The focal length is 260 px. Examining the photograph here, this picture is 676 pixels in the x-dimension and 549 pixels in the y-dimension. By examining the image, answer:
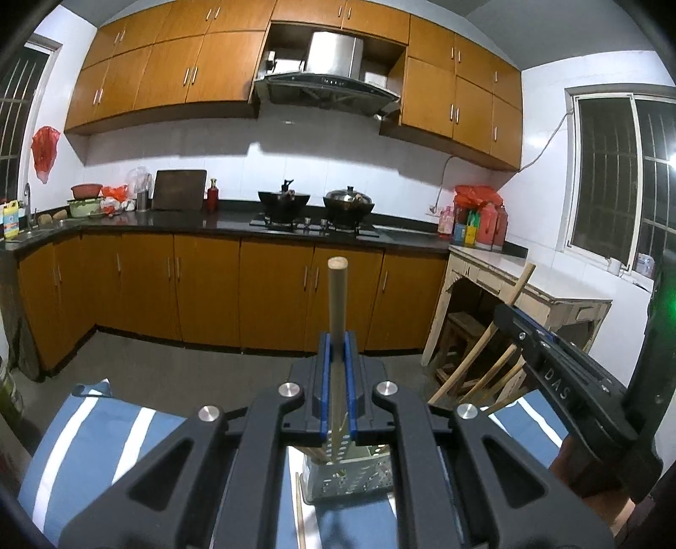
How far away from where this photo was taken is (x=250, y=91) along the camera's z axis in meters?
1.145

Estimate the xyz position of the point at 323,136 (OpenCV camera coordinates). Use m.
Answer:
(-0.095, -0.983, 1.640)

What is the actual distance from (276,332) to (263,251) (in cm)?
48.2

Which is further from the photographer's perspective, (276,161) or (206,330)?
(276,161)

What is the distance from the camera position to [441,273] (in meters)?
1.486

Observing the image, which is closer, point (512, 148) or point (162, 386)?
point (162, 386)

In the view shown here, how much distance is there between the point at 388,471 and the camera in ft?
0.762

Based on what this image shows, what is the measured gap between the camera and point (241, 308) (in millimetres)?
1353

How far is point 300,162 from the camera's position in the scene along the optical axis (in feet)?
5.490

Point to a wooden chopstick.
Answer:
(337,304)

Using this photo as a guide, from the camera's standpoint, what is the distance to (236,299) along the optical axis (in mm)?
1332

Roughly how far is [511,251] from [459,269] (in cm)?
84.5

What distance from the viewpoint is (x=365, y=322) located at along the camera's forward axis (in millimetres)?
1526

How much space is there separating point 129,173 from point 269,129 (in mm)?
1145

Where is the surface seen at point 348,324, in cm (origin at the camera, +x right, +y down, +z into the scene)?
(6.5, 28.7, 151.0)

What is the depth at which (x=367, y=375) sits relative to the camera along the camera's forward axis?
0.091 meters

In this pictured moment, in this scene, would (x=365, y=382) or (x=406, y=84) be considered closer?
(x=365, y=382)

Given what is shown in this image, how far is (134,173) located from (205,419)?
2.145m

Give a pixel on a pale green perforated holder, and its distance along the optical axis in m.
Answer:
[351, 477], 0.219 m
